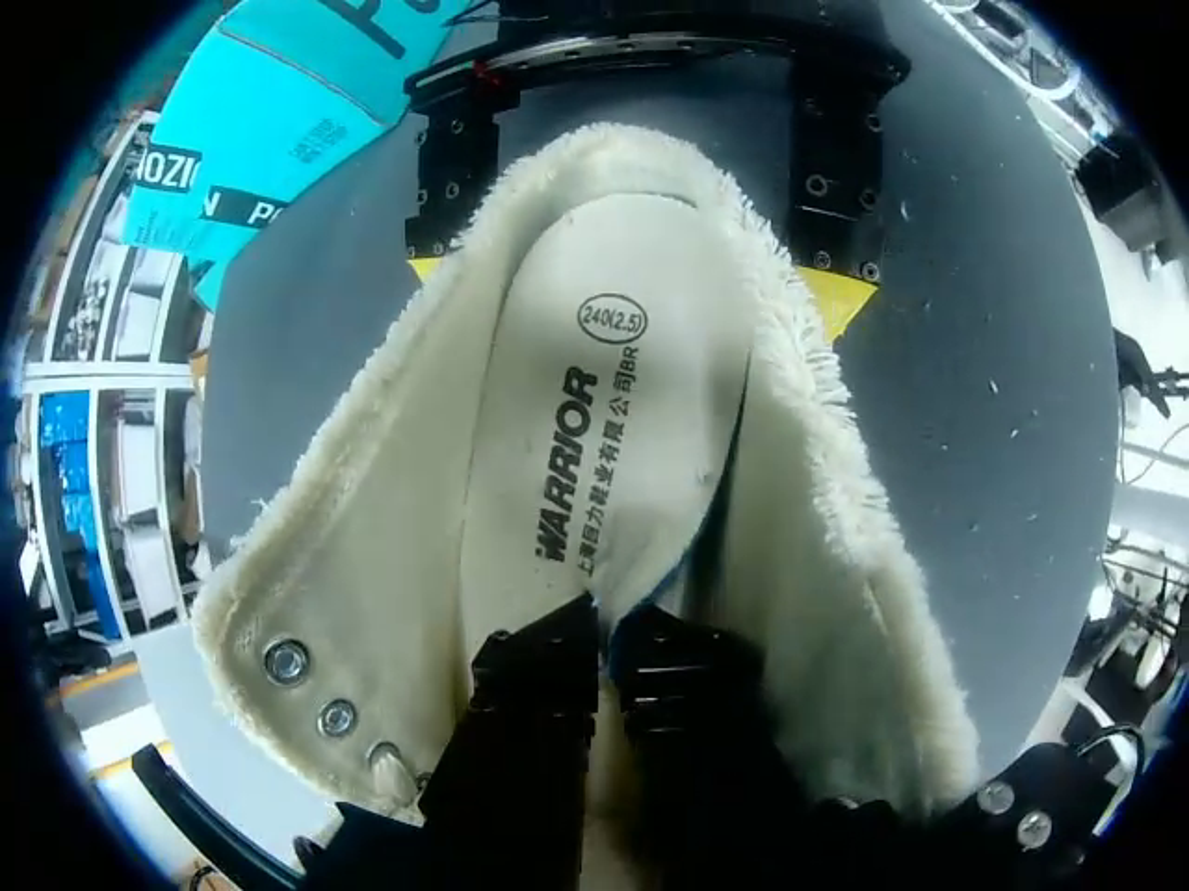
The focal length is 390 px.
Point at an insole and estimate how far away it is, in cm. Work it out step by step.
Pixel: (617, 372)
Endpoints: (480, 412), (727, 455)
Apparent size = √((727 - 480)² + (455 - 412)²) = 251 px
Real size ≈ 6.0 cm
Distance = focal length × real size / apparent size = 390 × 6.0 / 251 = 9.3 cm
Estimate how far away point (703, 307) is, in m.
0.082
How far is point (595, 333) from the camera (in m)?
0.088
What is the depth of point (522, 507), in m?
0.095
